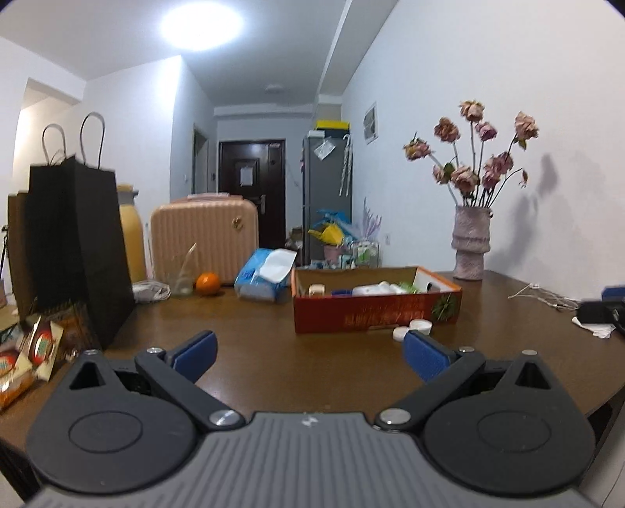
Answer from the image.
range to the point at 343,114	359.5 cm
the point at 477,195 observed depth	80.0 cm
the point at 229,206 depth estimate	74.6 cm
